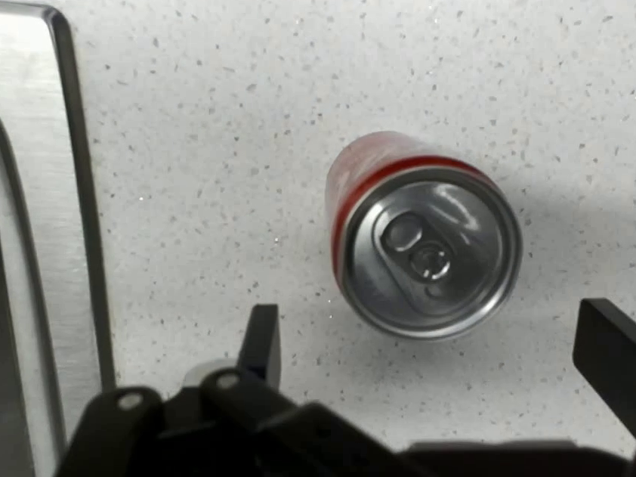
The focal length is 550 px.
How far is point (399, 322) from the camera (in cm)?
17.0
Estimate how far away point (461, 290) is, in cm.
16.7
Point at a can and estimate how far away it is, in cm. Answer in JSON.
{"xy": [424, 227], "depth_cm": 16.3}
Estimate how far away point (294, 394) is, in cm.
30.6
